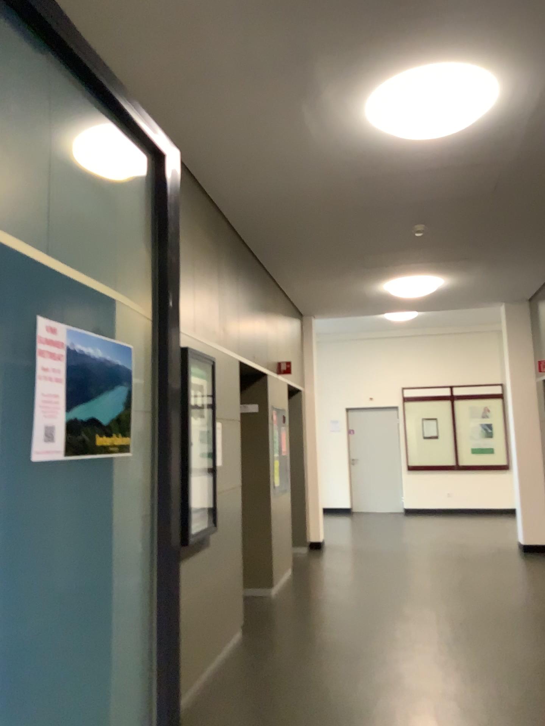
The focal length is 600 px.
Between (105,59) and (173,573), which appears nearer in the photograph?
(173,573)

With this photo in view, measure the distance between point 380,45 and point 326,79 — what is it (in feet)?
1.02

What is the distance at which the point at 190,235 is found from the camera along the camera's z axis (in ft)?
12.6

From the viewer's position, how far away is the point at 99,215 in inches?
62.1

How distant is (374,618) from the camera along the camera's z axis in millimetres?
4609

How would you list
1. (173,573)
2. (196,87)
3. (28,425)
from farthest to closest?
(196,87), (173,573), (28,425)

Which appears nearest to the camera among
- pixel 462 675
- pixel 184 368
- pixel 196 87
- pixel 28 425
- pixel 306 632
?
pixel 28 425

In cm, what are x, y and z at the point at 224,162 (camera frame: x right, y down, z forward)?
(-30, -120, 361)

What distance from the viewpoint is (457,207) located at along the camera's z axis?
4367 mm

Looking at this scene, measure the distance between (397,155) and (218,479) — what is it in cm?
241

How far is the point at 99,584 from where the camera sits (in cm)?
143

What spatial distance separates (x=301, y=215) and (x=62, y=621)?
144 inches

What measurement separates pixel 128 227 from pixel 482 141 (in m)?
2.48

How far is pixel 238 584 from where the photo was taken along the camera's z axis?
4.57 m

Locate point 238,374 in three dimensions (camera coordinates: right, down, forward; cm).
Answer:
(-28, 11, 485)

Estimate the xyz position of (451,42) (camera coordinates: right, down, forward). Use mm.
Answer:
(766, -1375, 2590)

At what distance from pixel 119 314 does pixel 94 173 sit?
1067 millimetres

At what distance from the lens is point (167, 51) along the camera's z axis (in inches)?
102

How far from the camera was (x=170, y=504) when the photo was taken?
1.75 metres

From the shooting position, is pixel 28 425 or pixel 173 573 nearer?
pixel 28 425

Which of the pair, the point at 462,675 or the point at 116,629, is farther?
the point at 462,675

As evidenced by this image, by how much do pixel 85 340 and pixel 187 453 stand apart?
1778 mm

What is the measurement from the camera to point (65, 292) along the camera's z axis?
136cm
